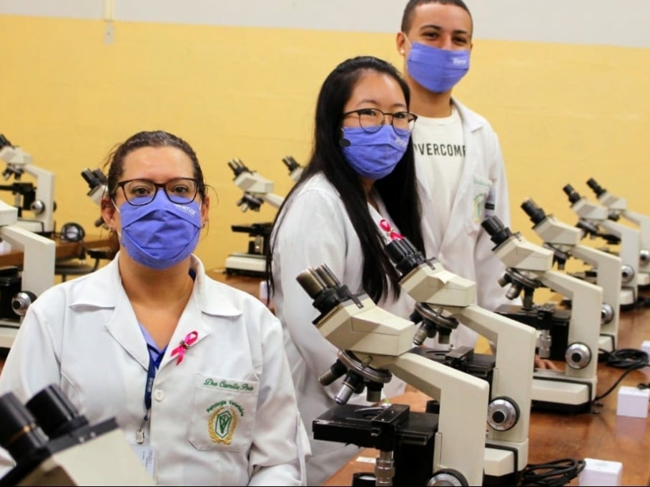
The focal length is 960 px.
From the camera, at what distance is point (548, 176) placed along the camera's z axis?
5357 mm

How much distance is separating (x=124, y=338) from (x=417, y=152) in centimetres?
148

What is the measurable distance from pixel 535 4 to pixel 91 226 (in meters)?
2.96

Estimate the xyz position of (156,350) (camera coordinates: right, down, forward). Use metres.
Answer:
(-0.29, 0.19, 1.69)

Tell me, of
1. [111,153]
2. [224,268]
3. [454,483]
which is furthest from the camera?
[224,268]

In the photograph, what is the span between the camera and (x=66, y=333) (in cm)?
165

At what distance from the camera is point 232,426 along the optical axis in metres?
1.68

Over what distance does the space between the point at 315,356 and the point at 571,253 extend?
1122mm

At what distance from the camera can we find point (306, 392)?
2183mm

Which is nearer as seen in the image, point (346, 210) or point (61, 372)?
point (61, 372)

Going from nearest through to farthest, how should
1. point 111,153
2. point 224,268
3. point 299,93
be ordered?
point 111,153, point 224,268, point 299,93

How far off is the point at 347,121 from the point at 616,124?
335 centimetres

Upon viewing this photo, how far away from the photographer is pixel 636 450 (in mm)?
2018

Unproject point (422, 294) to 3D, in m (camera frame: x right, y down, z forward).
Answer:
(0.18, 0.09, 1.78)

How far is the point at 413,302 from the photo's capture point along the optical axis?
93.8 inches

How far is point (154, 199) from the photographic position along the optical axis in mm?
1773

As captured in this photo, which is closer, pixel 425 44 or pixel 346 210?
pixel 346 210

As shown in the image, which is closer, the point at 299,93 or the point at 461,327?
the point at 461,327

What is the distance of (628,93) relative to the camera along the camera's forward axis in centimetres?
523

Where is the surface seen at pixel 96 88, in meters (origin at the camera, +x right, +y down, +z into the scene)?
(-1.41, -0.96, 5.95)

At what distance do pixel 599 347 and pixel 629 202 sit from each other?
250cm

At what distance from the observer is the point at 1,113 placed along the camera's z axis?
613cm

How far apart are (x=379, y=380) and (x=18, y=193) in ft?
13.3
